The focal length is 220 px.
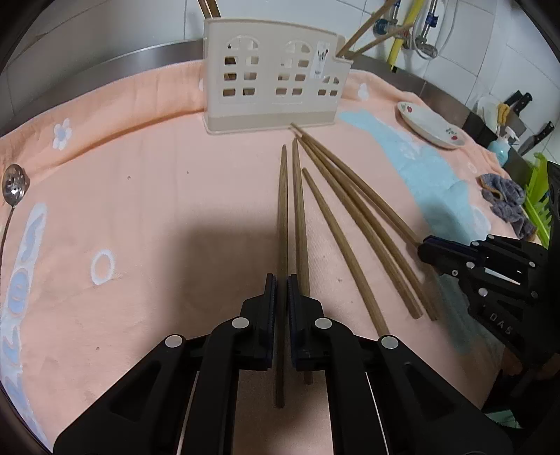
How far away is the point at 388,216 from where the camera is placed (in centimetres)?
18.9

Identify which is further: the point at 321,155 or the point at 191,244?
the point at 321,155

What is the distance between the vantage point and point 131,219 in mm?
146

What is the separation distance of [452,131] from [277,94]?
0.460 meters

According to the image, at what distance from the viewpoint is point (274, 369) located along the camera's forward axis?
10.2 centimetres

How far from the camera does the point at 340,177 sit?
0.686 ft

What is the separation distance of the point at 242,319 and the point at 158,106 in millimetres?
286

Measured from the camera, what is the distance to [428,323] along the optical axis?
127mm

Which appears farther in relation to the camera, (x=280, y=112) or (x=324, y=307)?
(x=280, y=112)

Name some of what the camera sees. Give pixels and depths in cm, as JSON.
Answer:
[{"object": "towel", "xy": [158, 195], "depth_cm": 16.4}]

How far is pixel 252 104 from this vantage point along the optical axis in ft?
0.727

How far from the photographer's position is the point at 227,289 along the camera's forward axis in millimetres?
128

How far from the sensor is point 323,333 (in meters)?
0.073

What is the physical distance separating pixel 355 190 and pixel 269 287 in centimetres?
14.1

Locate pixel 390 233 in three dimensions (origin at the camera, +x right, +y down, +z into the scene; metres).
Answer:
(0.098, 0.007, 0.177)

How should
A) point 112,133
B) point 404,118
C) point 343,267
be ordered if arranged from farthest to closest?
point 404,118 > point 112,133 > point 343,267

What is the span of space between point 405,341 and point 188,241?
0.171 meters

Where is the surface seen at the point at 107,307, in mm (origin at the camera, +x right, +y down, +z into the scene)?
(-117, 54, 101)
